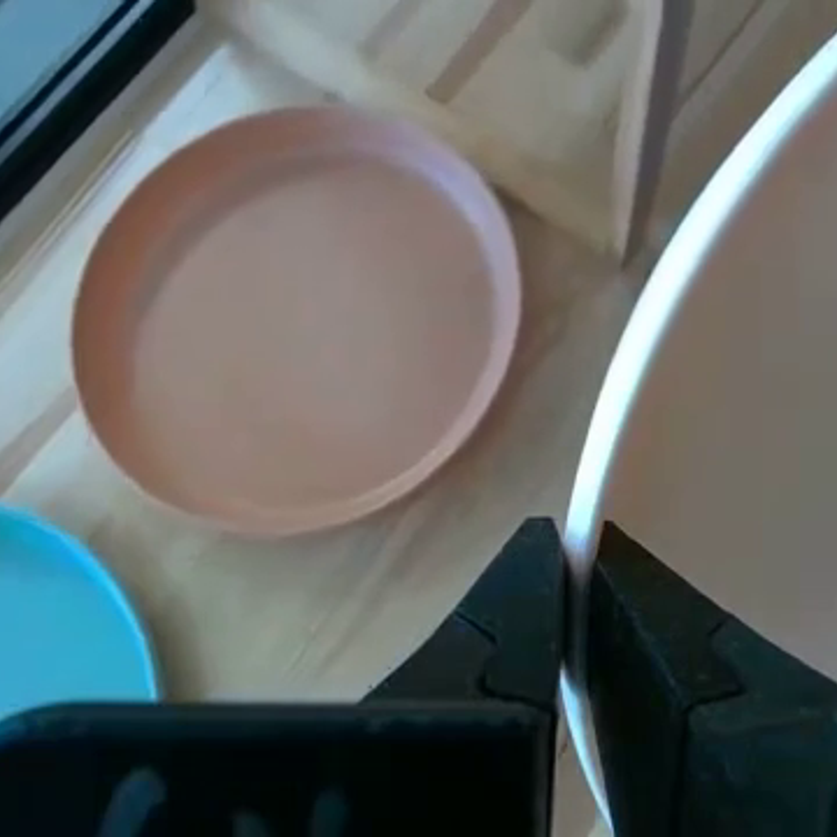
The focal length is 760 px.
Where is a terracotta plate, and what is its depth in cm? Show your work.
Location: (298, 305)
Opposite edges: (134, 480), (458, 156)
Size in pixels = sqrt((458 - 134)^2 + (480 - 156)^2) = 458 px
True size: about 18.8 cm
Distance = focal length * true size / size in pixels = 760 * 18.8 / 458 = 31.2 cm
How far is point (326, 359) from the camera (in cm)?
31.6
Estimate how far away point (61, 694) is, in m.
0.287
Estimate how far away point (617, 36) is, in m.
0.348
